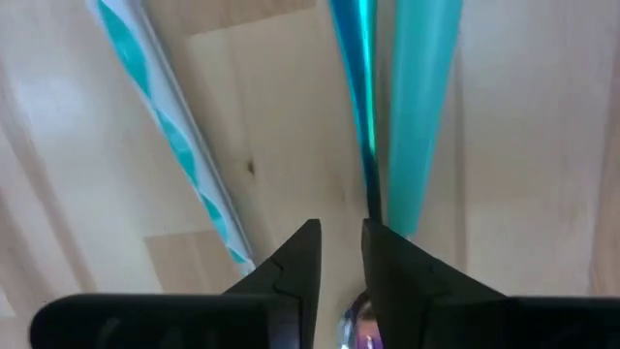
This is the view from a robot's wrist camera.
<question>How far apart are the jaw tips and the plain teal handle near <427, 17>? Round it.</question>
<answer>I estimate 3 in.</answer>
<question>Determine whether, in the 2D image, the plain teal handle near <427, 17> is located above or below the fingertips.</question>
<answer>The plain teal handle near <427, 17> appears above the fingertips in the 2D image.</answer>
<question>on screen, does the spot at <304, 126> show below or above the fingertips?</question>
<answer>In the image, the spot at <304, 126> is above the fingertips.</answer>
